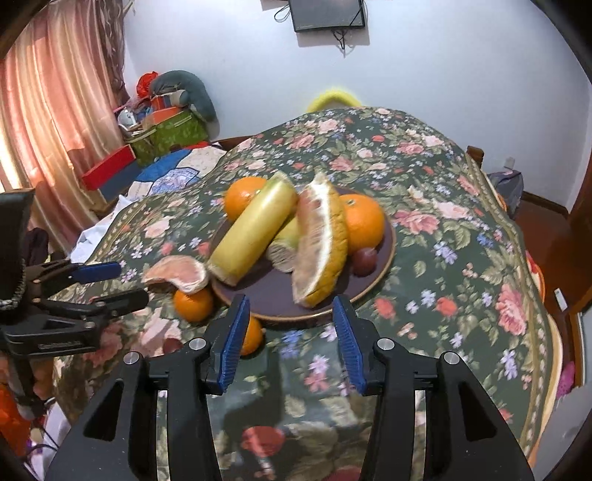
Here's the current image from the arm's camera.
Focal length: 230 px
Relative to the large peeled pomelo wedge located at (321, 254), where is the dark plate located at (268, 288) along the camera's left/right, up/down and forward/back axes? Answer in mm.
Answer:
Left 41 mm, down 32 mm, forward 45 mm.
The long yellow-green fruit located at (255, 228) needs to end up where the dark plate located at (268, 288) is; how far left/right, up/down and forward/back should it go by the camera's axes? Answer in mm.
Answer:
Right 10 mm, down 53 mm, forward 4 mm.
